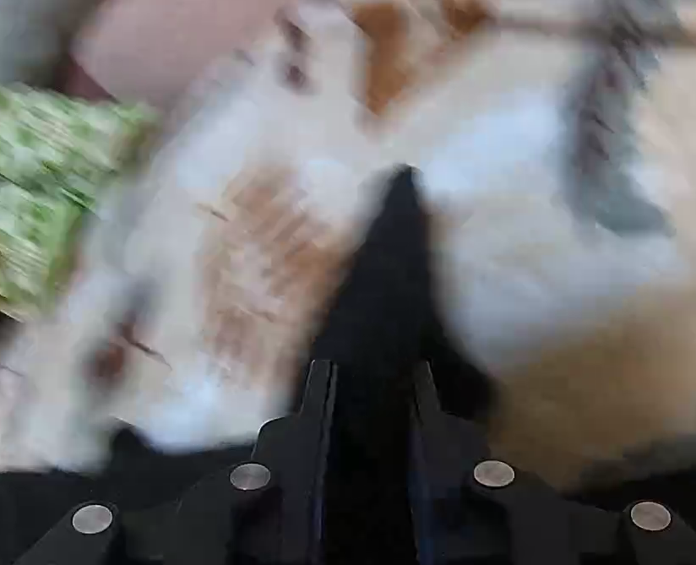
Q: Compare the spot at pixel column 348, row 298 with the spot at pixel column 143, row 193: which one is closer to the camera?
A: spot at pixel column 348, row 298
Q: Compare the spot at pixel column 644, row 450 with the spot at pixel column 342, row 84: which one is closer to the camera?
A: spot at pixel column 644, row 450
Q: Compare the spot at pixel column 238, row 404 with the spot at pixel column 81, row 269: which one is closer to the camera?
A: spot at pixel column 238, row 404
